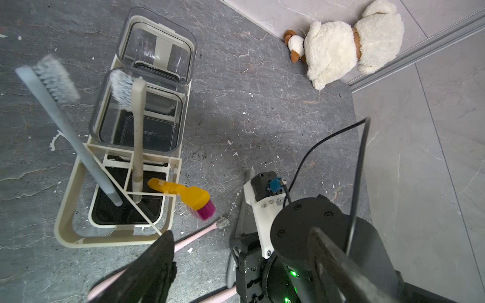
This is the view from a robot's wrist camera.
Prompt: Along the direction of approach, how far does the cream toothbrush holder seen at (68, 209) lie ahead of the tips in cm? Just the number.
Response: 3

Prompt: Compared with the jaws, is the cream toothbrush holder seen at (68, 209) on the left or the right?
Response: left

